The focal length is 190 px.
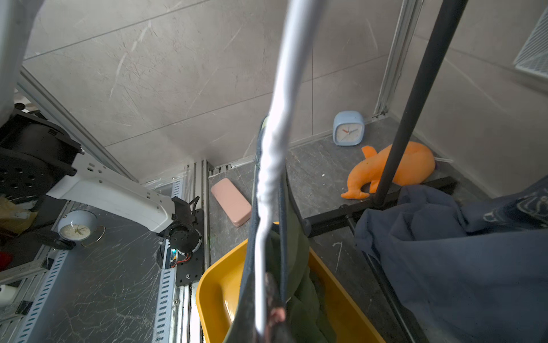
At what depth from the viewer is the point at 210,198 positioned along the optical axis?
633 millimetres

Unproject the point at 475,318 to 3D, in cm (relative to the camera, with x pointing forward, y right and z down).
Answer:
(15.2, 16.8, 10.8)

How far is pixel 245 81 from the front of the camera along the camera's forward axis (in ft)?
1.929

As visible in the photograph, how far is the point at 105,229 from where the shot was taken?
637mm

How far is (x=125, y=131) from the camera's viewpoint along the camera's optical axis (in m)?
0.615

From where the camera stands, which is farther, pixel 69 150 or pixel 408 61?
pixel 408 61

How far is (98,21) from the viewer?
0.435 metres

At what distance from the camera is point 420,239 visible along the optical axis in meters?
0.328

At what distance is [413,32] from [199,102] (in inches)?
26.21

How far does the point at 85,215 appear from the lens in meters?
0.592

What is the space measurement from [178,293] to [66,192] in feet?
1.041

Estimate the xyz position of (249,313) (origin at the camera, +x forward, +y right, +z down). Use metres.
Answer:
(0.067, -0.005, 0.046)

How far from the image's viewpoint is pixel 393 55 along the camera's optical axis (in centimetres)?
61.3

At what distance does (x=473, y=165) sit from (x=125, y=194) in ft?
2.647

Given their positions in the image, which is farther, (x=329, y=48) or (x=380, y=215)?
(x=329, y=48)

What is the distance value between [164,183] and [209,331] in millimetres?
511

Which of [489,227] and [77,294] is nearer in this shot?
[489,227]

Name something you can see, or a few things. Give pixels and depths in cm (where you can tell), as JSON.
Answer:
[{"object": "white hanger", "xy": [276, 134]}, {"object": "yellow tray", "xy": [219, 290], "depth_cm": 44.3}]
